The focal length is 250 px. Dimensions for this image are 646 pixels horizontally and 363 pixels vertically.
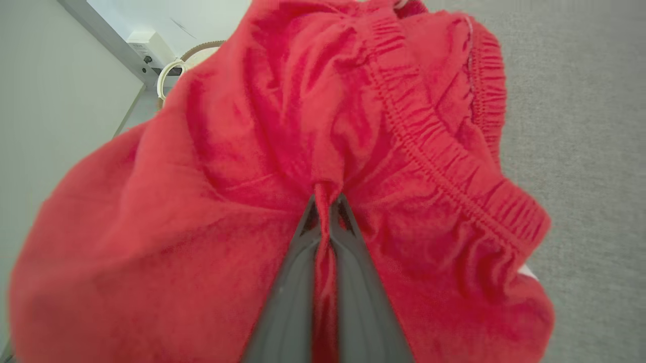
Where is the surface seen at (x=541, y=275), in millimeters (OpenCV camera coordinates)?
(91, 42, 99)

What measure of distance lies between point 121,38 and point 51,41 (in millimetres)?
128

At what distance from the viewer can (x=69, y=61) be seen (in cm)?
48.9

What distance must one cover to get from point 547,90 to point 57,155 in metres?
0.774

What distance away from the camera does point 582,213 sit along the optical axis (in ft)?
0.345

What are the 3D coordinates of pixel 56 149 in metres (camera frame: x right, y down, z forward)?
(-0.556, -0.051, 0.493)

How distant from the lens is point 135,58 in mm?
569

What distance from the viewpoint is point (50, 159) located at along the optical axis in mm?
485

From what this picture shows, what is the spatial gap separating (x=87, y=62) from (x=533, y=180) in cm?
77.6

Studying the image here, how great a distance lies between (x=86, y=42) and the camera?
0.507 metres

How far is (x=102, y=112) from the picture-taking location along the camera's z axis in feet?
1.859

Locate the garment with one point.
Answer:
(227,177)

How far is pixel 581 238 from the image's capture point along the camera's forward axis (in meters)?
0.101

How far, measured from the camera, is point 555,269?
0.099m

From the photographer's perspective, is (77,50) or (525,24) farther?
(77,50)

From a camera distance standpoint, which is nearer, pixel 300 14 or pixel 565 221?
pixel 565 221

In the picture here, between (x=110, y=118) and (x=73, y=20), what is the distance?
211 millimetres

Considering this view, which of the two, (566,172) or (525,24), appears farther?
(525,24)
